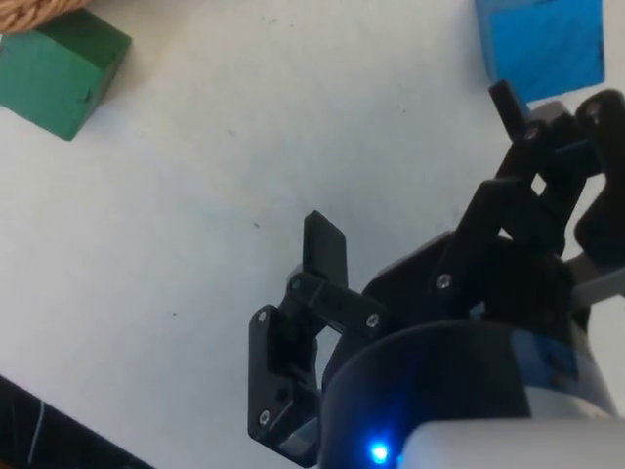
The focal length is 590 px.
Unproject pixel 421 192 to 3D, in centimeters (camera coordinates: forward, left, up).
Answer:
(38.7, -7.0, 3.4)

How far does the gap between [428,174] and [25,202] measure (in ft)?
0.888

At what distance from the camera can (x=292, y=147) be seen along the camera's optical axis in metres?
0.371

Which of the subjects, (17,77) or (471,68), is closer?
(17,77)

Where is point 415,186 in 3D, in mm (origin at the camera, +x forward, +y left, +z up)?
(384, -65, 38)

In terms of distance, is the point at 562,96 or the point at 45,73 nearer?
the point at 45,73

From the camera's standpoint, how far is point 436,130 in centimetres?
36.0

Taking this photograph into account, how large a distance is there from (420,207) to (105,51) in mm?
211

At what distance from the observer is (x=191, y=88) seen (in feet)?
1.152

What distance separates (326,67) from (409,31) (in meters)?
0.049

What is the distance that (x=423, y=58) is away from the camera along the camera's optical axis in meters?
0.334

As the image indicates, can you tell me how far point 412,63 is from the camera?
13.22 inches

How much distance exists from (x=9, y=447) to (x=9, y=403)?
7.6 centimetres

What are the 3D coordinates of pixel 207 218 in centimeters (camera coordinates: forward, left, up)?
(40.7, 7.4, 1.8)

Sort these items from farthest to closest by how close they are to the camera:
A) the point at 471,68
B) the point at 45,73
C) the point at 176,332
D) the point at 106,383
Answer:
the point at 106,383
the point at 176,332
the point at 471,68
the point at 45,73

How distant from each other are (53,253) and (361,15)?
275 mm

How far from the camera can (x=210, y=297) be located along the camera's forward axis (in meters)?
0.453

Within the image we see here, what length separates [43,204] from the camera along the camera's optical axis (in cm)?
40.7

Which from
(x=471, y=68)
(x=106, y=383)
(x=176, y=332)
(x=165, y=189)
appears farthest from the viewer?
(x=106, y=383)

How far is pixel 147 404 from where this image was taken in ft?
1.759

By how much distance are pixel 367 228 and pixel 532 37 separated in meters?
0.169

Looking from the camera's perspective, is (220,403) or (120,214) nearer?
(120,214)

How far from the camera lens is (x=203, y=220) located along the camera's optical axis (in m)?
0.409
